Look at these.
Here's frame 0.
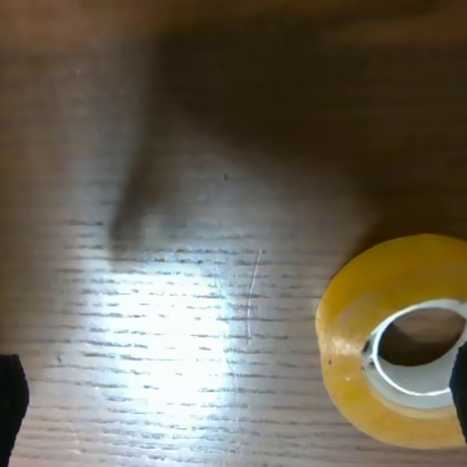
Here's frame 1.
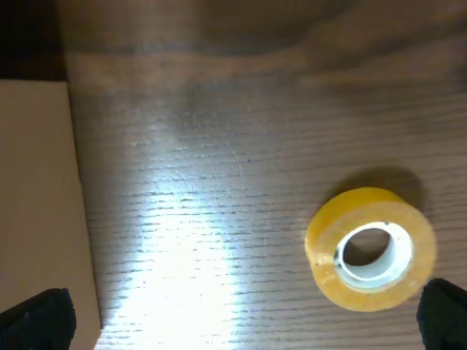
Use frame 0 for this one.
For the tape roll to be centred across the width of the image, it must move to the left.
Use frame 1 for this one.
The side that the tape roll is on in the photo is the right.
